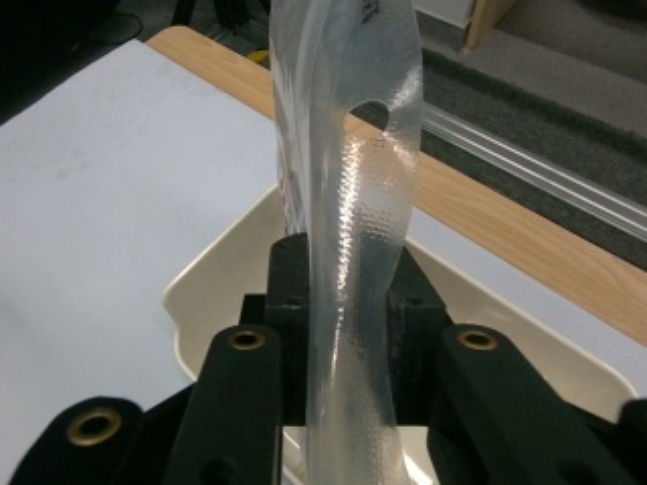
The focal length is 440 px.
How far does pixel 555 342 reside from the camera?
0.759 ft

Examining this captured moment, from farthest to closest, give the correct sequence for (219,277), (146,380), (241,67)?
(241,67)
(146,380)
(219,277)

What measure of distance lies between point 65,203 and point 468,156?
1.043 m

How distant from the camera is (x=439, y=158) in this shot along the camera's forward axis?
1200 mm

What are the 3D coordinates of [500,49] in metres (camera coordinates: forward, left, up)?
(1.409, -0.554, 0.607)

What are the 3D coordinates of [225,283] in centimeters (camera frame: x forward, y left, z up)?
(29.6, 6.7, -2.8)

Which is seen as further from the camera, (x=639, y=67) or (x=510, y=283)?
(x=639, y=67)

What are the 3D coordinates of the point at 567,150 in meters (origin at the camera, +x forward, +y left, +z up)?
(1.199, -0.643, 0.244)

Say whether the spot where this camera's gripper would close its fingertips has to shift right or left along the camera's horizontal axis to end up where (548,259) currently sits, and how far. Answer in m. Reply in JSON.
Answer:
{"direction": "right", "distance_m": 0.184}

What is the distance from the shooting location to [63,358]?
327 millimetres

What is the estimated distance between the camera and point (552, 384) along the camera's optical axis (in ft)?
0.818

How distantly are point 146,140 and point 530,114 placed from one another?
115.7 centimetres

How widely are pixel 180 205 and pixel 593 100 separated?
4.286 feet

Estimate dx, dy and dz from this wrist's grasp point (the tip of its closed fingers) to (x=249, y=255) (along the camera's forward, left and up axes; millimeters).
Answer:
(189, 53, -1)

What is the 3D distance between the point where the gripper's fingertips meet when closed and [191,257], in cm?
28.0

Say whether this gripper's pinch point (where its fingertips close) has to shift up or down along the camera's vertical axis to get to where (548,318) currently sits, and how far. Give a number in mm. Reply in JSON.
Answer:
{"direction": "down", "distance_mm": 47}

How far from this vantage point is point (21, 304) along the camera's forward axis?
13.86 inches

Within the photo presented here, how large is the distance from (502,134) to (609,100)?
32.7 centimetres

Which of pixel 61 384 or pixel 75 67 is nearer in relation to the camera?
pixel 61 384

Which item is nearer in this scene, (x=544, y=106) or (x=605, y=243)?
(x=605, y=243)

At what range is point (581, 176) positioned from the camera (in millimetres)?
1155

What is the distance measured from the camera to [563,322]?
328mm

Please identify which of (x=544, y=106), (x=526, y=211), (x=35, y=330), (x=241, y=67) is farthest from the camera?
(x=544, y=106)

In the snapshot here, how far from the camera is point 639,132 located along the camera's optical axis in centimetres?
121.2

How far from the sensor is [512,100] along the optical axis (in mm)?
1301

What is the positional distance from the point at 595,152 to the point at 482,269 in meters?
1.052

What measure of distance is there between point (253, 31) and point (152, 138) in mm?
1302
